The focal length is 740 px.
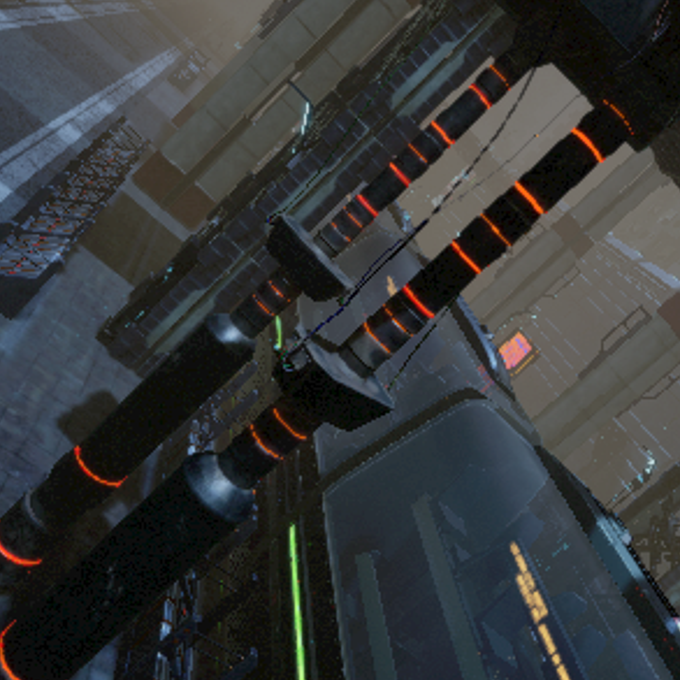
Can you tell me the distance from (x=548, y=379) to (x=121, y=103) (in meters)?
32.7

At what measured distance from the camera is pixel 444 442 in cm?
1045

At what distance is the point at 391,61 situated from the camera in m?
12.9

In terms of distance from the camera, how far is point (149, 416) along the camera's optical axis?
23.6ft

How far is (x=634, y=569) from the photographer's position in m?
7.30

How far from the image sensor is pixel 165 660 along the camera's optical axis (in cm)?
822

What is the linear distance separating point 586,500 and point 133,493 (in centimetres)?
657

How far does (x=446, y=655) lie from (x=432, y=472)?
2.64 m

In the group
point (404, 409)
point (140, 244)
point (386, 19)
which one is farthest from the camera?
point (386, 19)

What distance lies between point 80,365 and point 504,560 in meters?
8.20

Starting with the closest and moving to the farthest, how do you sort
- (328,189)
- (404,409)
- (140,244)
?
(328,189)
(404,409)
(140,244)

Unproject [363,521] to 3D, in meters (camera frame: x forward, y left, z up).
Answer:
(10.88, -0.40, -2.66)

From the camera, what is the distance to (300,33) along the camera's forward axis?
20.9 meters

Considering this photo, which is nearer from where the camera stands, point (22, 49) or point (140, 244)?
point (140, 244)

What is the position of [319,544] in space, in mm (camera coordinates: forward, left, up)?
(10010, 216, -2738)

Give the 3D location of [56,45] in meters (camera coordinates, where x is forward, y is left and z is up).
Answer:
(27.10, 9.48, 10.11)

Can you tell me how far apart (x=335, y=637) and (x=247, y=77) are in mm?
16946

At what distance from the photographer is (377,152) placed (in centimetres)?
1274

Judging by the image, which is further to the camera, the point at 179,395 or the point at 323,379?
the point at 179,395

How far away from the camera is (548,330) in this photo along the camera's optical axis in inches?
2094

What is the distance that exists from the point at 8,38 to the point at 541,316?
4111 cm

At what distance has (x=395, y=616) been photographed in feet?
37.5

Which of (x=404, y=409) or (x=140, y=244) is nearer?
(x=404, y=409)
